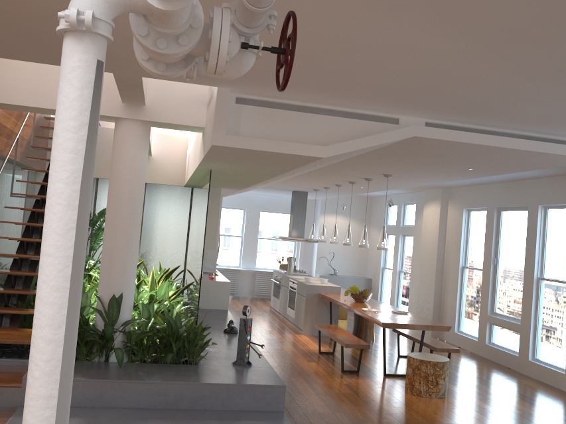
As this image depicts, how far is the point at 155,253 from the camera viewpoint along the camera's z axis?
9.68 metres

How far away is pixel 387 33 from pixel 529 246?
618 cm

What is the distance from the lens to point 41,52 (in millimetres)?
3867

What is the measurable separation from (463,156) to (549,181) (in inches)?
118

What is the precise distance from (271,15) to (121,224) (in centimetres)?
365

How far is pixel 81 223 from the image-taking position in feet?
5.02

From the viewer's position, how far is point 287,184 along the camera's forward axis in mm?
10636

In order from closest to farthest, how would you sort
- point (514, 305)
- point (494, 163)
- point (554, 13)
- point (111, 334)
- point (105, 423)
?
1. point (554, 13)
2. point (105, 423)
3. point (111, 334)
4. point (494, 163)
5. point (514, 305)

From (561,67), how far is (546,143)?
188cm

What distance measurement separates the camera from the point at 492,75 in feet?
11.5

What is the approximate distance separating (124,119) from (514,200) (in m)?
5.92

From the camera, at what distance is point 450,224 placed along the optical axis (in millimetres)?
10540

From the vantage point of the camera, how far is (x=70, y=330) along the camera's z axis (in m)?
1.52

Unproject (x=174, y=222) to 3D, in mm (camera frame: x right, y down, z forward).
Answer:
(-1789, 180, 9750)

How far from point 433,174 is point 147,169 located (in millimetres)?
4701

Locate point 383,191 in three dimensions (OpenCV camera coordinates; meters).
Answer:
(2.16, -0.43, 12.59)

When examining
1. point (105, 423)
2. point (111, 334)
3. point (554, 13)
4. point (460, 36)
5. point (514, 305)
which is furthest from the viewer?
point (514, 305)

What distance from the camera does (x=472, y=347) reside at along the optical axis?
945 centimetres

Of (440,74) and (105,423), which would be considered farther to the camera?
(105,423)

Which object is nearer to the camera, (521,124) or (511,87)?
(511,87)

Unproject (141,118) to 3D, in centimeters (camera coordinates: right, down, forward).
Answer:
(-130, -86, 539)

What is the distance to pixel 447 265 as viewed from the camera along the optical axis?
10.5 m

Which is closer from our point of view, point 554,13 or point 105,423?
point 554,13
